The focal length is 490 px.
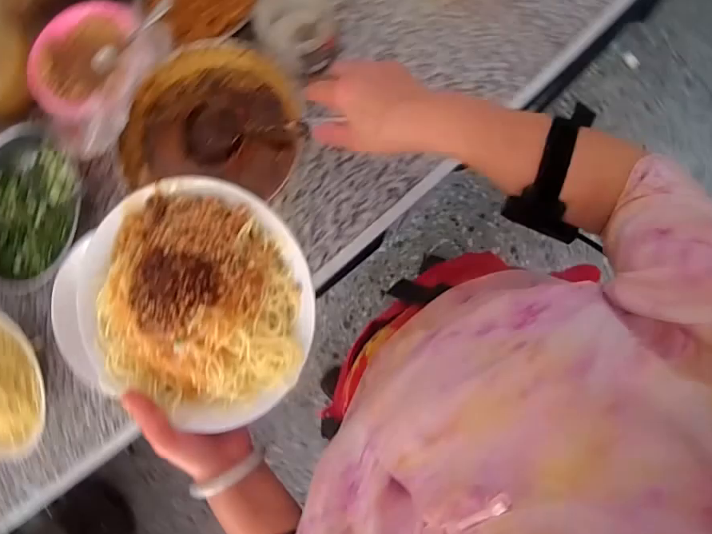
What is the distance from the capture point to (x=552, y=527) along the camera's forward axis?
0.555 ft

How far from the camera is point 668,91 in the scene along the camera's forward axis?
1300 millimetres

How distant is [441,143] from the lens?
349 millimetres

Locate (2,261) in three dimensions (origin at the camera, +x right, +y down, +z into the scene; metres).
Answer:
(-0.453, 0.002, 0.519)

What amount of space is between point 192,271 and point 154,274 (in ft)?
0.095

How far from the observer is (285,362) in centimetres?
35.7

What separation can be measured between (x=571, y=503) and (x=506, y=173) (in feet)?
0.778

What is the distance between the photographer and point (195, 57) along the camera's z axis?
19.27 inches

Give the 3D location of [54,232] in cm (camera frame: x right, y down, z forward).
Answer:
(-37.8, -3.8, 53.8)

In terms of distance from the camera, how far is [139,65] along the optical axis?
464 mm

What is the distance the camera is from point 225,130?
1.673ft

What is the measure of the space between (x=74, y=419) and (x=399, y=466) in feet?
1.626

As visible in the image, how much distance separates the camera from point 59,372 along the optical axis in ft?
1.812

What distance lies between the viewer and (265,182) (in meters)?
0.507

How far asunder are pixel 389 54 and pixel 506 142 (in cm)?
27.9

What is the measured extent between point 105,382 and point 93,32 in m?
0.398

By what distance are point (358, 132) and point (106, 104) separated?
0.289 m

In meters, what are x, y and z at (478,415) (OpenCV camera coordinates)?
(0.065, 0.077, 0.242)
